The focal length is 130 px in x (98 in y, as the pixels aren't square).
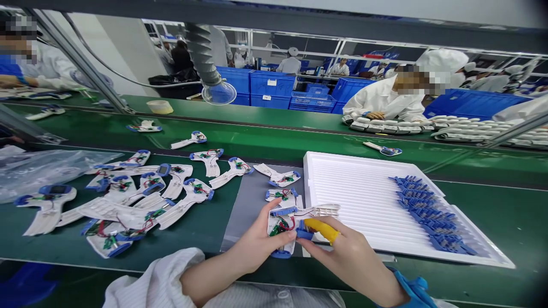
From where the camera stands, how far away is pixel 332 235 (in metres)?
0.17

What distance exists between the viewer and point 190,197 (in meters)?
0.35

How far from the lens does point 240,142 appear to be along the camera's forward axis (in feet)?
3.20

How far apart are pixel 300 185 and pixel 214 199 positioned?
0.26 m

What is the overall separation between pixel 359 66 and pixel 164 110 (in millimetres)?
7659

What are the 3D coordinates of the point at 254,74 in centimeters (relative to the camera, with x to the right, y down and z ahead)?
(-17.9, -133.0, 162.7)

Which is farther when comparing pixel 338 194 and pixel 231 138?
pixel 231 138

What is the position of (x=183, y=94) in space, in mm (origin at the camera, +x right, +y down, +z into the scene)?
(-1201, -1141, 1872)

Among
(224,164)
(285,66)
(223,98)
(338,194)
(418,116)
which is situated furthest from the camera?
(285,66)

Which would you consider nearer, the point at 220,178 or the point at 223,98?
the point at 220,178

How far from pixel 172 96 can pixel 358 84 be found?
246.1cm

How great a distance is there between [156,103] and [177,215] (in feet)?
2.73

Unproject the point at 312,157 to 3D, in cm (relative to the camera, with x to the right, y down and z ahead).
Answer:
(15.0, 0.9, 45.9)

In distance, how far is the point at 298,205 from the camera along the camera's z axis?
0.36 meters

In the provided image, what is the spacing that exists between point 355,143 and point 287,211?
4.423 feet

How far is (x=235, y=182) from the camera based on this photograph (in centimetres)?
41.3

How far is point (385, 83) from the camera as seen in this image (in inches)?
37.19

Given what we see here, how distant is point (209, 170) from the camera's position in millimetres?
429

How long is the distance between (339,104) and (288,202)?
2037 millimetres

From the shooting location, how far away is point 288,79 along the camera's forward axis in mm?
1593

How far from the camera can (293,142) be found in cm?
108.7

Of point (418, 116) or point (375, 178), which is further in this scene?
point (418, 116)

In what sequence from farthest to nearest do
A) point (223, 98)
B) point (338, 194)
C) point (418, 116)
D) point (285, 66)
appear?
point (285, 66), point (418, 116), point (223, 98), point (338, 194)
